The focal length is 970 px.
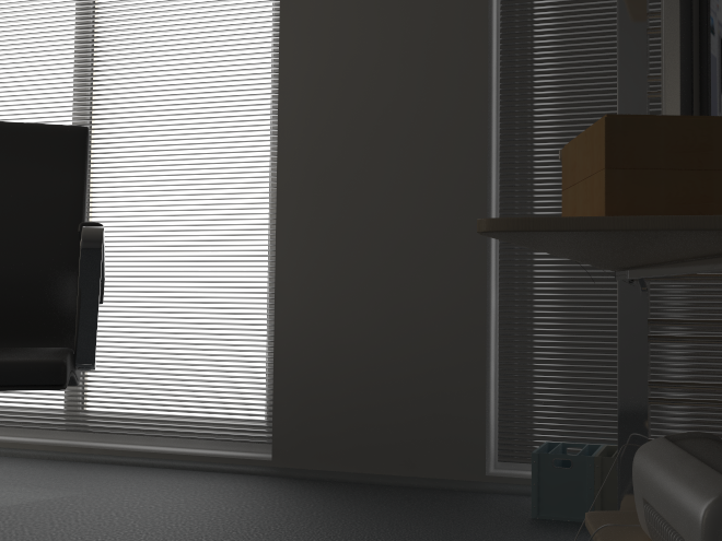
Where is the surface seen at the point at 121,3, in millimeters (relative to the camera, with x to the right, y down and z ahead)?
(-1002, -1121, 4091)

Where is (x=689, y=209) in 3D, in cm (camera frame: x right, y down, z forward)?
(36, -7, 103)

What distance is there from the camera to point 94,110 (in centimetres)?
401

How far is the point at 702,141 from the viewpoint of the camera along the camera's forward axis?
1036 millimetres

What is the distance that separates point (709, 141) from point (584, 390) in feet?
7.57

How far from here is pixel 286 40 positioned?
11.8 feet

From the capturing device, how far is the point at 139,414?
12.6 feet

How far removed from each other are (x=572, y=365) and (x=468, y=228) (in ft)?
1.91

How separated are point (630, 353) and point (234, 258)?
195 cm

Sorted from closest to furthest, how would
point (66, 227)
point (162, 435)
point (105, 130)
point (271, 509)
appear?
1. point (66, 227)
2. point (271, 509)
3. point (162, 435)
4. point (105, 130)

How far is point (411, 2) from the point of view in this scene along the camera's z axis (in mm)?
3435

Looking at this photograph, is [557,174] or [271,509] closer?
[271,509]

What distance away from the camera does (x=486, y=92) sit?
10.9ft

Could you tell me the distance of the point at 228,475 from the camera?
3.55m

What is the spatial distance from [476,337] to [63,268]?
5.15 feet

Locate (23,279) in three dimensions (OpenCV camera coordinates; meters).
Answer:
(-0.74, 0.02, 2.15)

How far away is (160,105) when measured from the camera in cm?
386

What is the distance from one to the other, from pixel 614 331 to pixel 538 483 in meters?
0.63

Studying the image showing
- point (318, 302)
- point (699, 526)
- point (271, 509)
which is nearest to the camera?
point (699, 526)

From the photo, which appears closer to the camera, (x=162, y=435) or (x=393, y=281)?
(x=393, y=281)

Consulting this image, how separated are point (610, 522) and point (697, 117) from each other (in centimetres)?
80

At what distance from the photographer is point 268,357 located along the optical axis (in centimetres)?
366

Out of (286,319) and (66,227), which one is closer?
(66,227)
